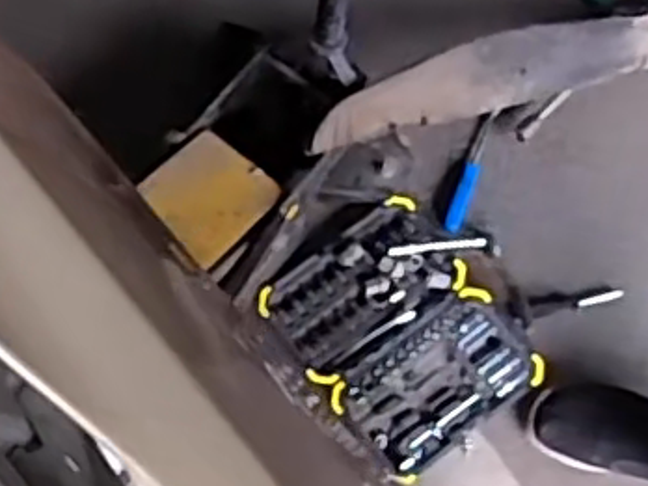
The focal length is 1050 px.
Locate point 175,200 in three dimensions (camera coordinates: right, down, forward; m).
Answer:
(-0.179, -0.052, 1.272)

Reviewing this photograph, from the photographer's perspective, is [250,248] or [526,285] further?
[526,285]

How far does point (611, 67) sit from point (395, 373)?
20.20 inches

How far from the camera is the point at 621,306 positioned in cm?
146.7

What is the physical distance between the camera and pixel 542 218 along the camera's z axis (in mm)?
1504

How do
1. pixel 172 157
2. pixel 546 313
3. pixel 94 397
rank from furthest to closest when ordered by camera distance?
1. pixel 546 313
2. pixel 172 157
3. pixel 94 397

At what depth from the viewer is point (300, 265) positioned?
142.0 cm

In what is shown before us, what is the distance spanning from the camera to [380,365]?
140.8 cm

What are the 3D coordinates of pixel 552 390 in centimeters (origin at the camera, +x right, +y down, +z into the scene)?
(29.9, 19.4, 140.8)

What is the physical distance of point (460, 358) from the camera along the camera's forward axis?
142.0cm

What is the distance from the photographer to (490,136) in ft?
4.996

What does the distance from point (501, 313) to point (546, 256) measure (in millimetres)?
111

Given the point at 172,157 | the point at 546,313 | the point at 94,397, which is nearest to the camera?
the point at 94,397

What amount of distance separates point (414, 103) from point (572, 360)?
0.406 m

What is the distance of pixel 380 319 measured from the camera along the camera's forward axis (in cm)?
142.0

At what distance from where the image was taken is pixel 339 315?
1.415 meters

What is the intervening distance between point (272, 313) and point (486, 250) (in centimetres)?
30.6

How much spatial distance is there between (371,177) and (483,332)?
257 mm

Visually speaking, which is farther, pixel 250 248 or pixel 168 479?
pixel 250 248

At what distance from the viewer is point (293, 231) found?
1409mm

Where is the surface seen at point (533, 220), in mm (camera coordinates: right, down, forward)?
(291, -31, 1501)

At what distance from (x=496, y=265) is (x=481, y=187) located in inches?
4.60

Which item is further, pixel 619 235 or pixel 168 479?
pixel 619 235
